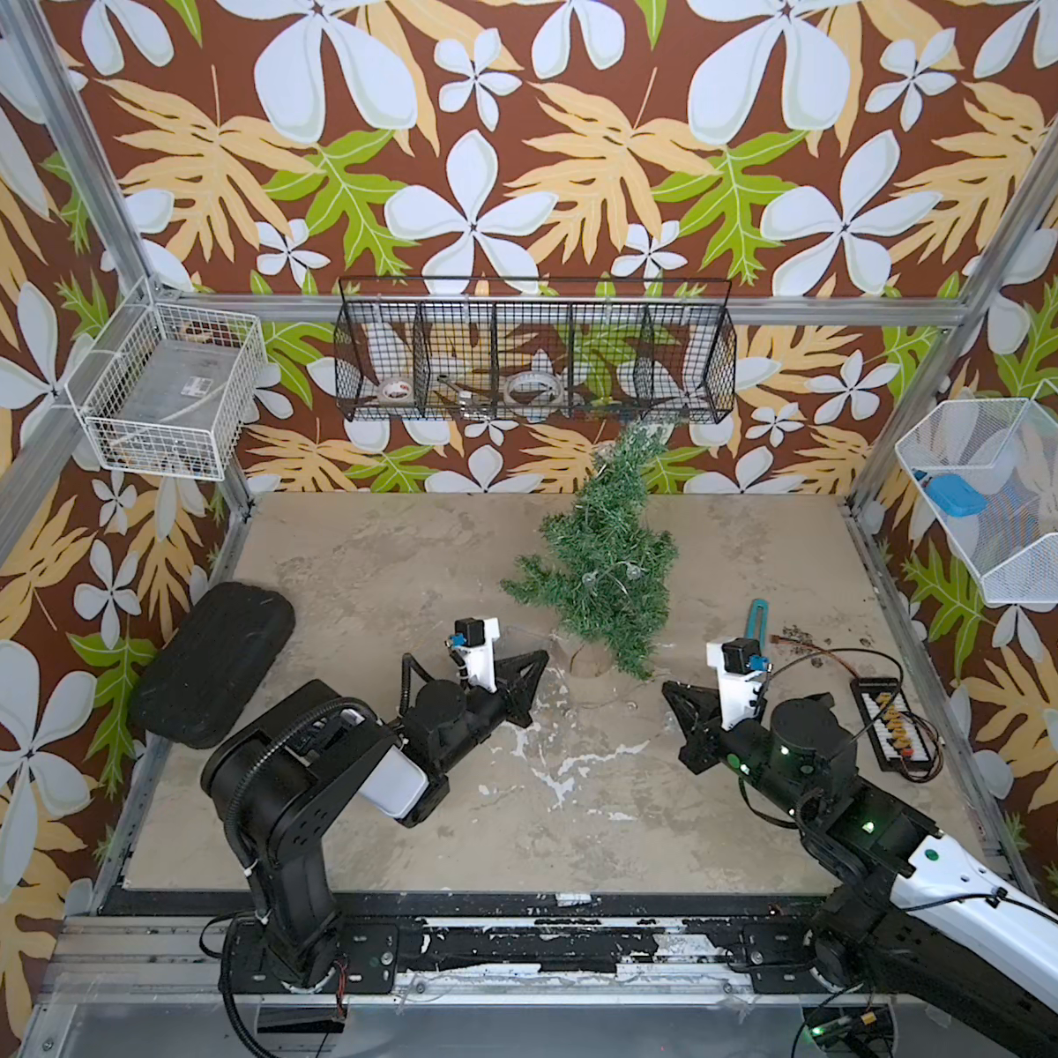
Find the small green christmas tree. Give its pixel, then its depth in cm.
(603, 577), 78.4 cm
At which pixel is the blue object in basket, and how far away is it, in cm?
(952, 492), 88.1 cm
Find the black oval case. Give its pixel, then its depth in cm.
(201, 681), 91.1 cm
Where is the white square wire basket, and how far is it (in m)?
(171, 388), 0.875 m
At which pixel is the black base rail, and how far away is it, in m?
(718, 941), 0.772 m
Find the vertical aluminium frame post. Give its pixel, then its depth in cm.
(957, 336), 97.7 cm
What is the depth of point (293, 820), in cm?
47.0
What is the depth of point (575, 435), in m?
1.144
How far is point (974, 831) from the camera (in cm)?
87.1
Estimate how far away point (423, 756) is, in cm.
71.9
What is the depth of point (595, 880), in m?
0.817
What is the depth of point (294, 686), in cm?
99.1
